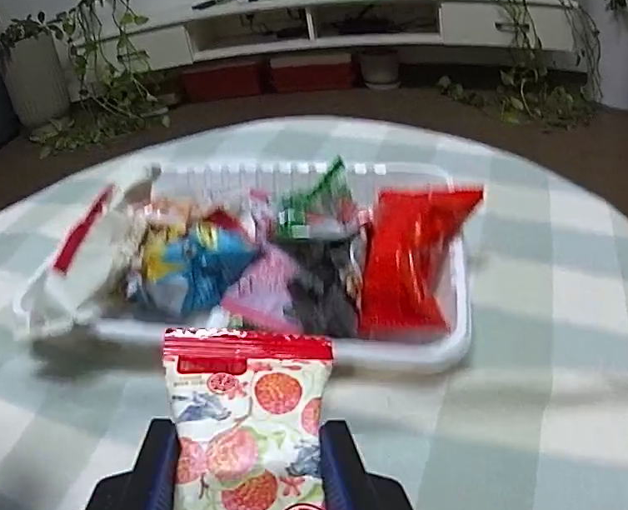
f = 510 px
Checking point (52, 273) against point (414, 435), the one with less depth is point (414, 435).
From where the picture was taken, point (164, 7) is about 200.9 centimetres away.
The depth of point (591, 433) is 21.3 centimetres.
